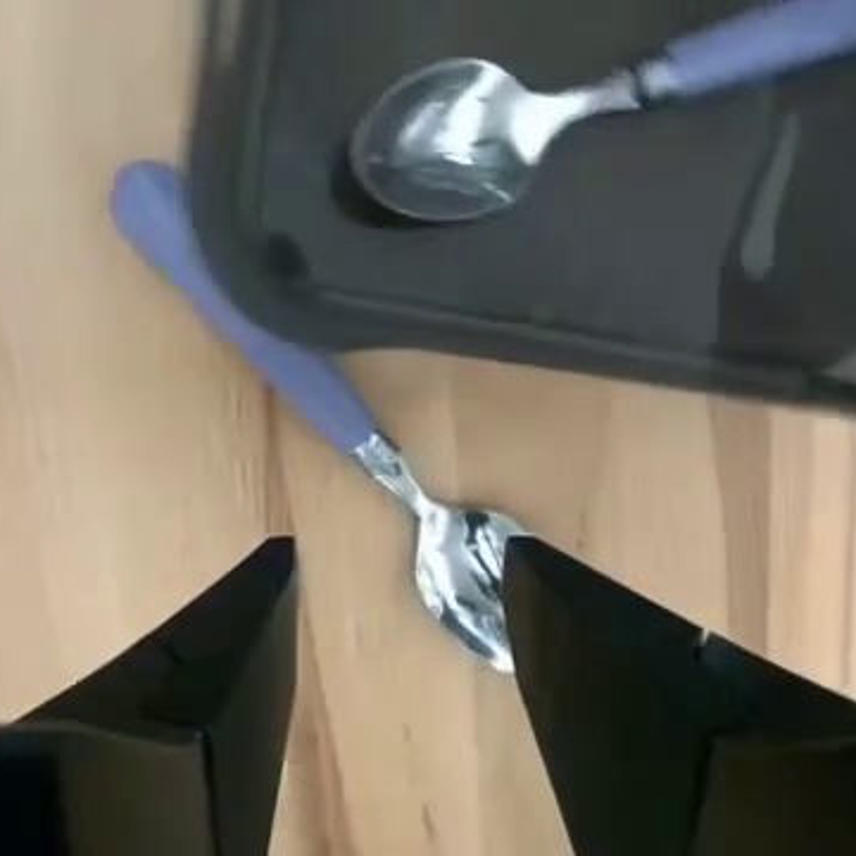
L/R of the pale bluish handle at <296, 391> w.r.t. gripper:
left
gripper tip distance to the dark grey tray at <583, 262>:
12.2 cm
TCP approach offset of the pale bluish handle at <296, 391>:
8.9 cm
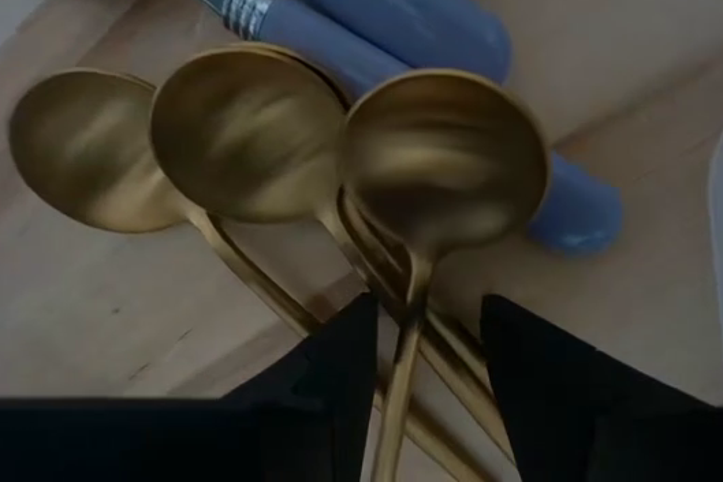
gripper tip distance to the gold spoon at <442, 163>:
4.3 cm
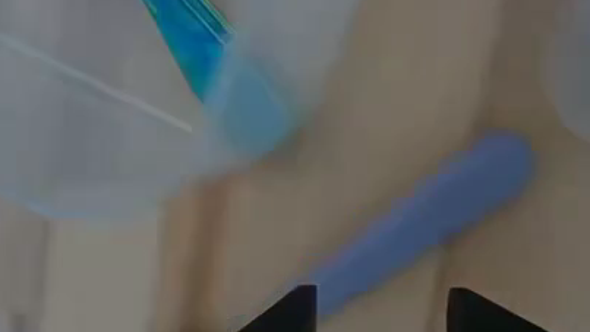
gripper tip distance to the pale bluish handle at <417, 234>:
3.6 cm
